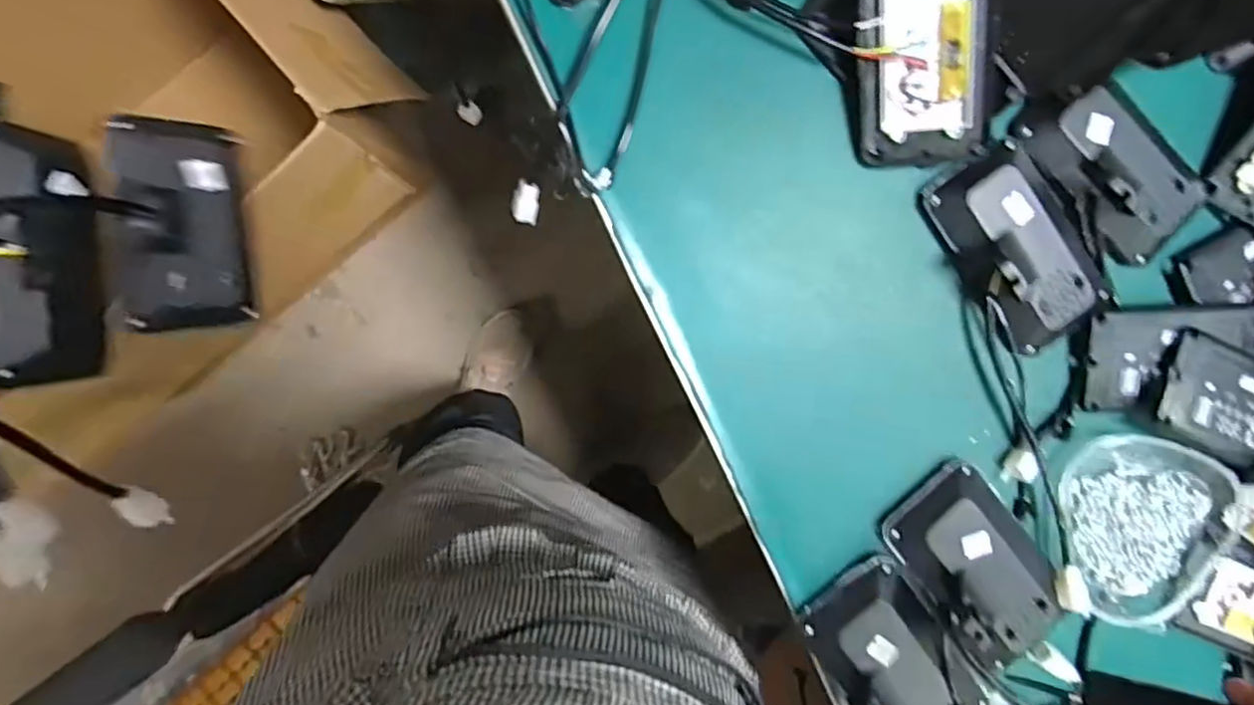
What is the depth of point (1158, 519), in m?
0.502
